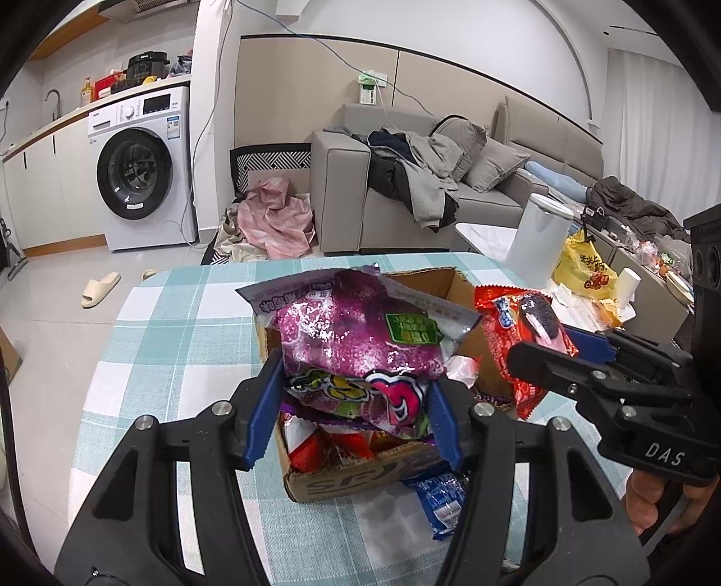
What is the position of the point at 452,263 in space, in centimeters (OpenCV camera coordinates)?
(22.9, -4.5, 61.1)

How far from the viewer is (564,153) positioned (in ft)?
7.397

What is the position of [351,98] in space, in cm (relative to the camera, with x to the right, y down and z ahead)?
(-1.5, -146.9, 186.5)

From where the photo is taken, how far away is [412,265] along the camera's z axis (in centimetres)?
57.8

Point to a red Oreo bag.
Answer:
[518,334]

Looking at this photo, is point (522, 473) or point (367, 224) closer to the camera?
point (522, 473)

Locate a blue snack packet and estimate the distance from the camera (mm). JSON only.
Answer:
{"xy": [444, 496], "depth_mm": 180}

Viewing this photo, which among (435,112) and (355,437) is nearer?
(355,437)

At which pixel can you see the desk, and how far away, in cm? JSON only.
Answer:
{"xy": [180, 343], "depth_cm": 33.0}

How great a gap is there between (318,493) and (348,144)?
1.531 m

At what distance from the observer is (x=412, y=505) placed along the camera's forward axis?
0.662 feet

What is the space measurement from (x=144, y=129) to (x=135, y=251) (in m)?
0.857

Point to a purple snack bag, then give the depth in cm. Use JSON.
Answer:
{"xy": [361, 347], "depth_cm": 11.1}

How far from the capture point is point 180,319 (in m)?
0.366

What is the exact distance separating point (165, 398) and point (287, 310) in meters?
0.268

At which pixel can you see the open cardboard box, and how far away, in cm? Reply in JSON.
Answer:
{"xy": [343, 473], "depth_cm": 13.3}

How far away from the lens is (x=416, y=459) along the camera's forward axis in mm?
159

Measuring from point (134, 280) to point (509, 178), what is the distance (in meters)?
2.650

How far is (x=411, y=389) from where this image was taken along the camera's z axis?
0.338 ft

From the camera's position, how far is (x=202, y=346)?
33.4cm

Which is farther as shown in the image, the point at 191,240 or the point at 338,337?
the point at 191,240

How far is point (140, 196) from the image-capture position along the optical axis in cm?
133.4
